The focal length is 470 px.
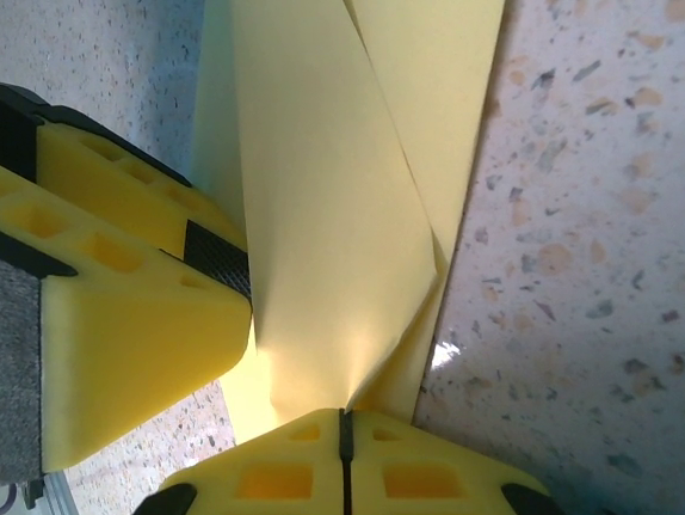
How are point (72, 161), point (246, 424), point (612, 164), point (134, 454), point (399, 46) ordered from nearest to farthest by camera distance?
point (612, 164) → point (399, 46) → point (72, 161) → point (246, 424) → point (134, 454)

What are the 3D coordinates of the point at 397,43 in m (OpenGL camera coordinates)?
(0.010, 0.037, -0.080)

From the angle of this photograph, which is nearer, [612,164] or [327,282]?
[612,164]

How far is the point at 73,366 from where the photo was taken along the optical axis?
2.72 inches

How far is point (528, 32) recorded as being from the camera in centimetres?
6.6

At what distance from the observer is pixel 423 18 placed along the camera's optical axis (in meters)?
0.077

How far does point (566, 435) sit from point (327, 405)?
51mm

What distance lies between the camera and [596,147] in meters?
0.061

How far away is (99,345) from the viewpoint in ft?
0.233

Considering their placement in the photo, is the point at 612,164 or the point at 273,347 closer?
the point at 612,164

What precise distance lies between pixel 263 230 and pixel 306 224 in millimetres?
15

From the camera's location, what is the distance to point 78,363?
0.069m

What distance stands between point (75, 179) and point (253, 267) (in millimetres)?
46

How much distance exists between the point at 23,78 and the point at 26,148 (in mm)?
253

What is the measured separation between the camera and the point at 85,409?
7.3 centimetres

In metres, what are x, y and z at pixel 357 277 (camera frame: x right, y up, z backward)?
(0.003, -0.004, -0.091)

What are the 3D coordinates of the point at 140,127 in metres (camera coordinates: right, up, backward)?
(-0.073, 0.047, -0.168)

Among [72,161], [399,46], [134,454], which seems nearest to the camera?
[399,46]

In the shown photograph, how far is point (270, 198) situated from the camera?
10.8cm

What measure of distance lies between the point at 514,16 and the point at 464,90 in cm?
1.2

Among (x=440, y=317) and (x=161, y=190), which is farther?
(x=161, y=190)

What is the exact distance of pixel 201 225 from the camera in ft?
0.371
